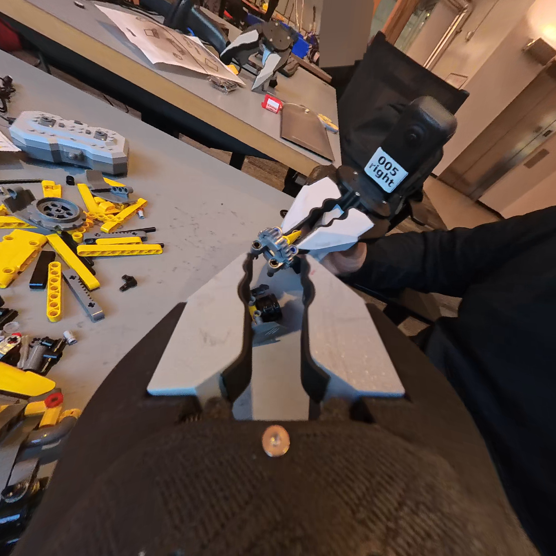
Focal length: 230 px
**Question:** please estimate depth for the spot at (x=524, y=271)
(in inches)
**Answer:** 10.2 in.

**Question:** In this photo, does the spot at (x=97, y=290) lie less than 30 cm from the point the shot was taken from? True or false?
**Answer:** True

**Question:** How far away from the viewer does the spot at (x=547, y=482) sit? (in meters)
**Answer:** The camera is 0.173 m from the spot at (x=547, y=482).

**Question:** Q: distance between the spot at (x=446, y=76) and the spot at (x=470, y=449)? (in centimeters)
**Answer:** Around 672.6 cm, point to point.

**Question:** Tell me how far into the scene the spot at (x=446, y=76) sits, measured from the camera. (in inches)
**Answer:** About 176.6 in from the camera.

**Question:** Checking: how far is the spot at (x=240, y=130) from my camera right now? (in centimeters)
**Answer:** Depth: 40.6 cm.

